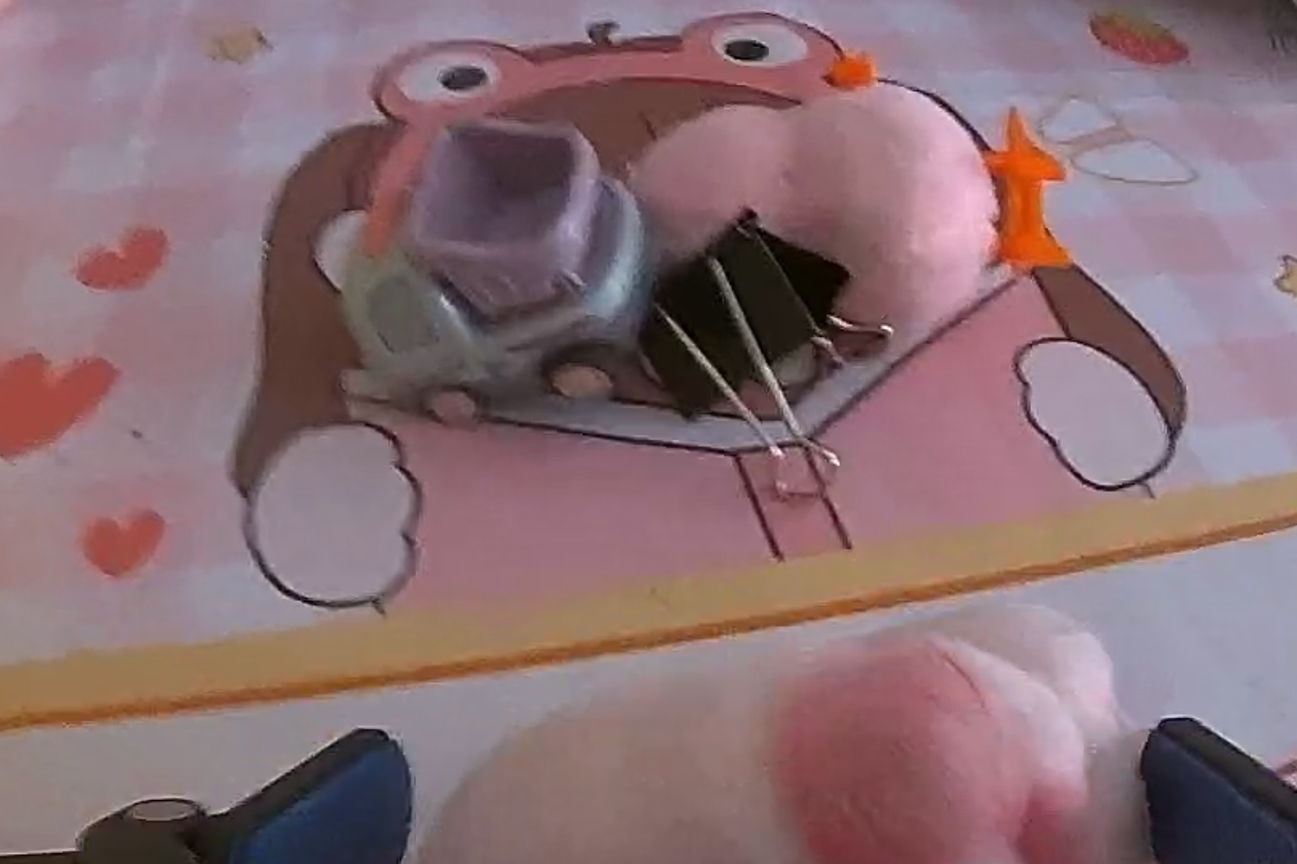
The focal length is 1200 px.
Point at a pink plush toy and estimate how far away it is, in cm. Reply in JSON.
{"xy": [869, 179], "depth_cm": 22.8}
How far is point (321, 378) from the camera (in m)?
0.241
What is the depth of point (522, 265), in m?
0.203
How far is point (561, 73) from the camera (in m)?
0.336
